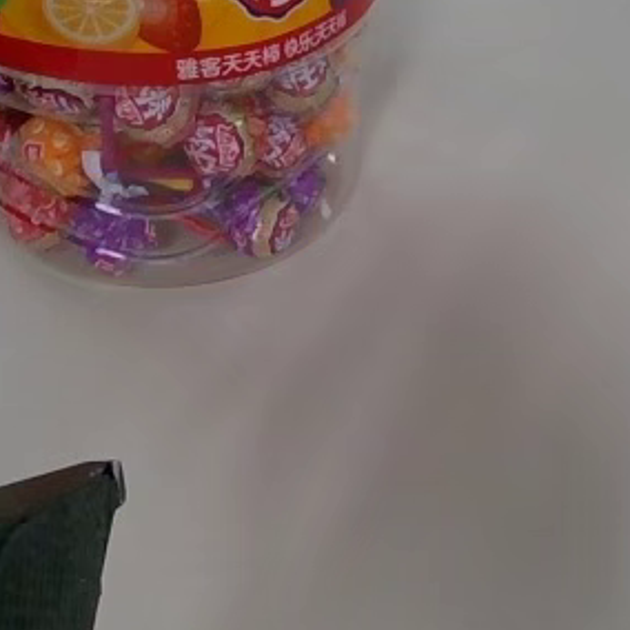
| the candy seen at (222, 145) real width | 0.017 meters |
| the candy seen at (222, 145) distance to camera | 0.211 meters |
